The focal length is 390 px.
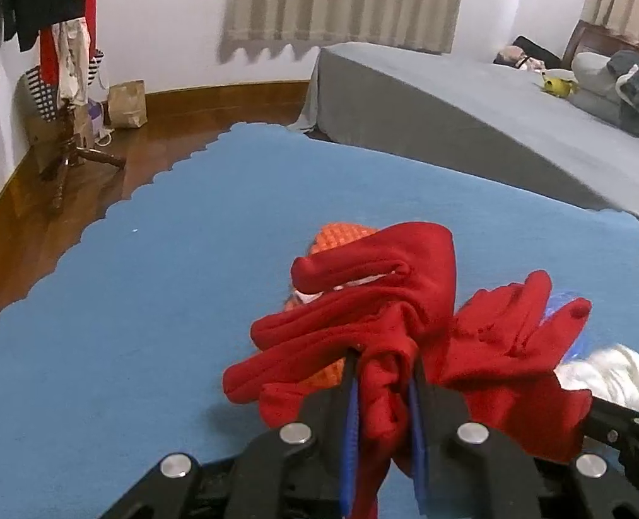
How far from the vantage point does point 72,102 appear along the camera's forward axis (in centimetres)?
118.9

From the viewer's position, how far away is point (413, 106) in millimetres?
1208

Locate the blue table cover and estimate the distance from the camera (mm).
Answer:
(65, 388), 183 mm

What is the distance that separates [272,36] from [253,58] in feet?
0.607

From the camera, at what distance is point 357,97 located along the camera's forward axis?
5.060 ft

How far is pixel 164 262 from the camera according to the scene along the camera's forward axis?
279mm

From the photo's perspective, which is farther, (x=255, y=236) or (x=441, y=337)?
(x=255, y=236)

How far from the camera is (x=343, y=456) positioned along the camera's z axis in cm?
7.3

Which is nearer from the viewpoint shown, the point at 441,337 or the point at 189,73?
the point at 441,337

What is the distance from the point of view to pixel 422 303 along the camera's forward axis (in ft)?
0.381

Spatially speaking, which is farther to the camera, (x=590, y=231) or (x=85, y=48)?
(x=85, y=48)

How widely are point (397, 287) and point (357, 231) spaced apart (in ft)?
0.531

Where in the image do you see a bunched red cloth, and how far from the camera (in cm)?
(373, 308), 12.2 cm

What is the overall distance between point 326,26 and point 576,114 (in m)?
1.572

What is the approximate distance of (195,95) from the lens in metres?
2.122

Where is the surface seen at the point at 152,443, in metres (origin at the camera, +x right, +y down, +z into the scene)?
(-0.087, 0.090, 0.166)

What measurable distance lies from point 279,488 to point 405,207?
1.056 ft

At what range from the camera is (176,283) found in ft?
0.855

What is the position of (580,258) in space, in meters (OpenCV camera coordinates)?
(0.250, -0.002, 0.313)
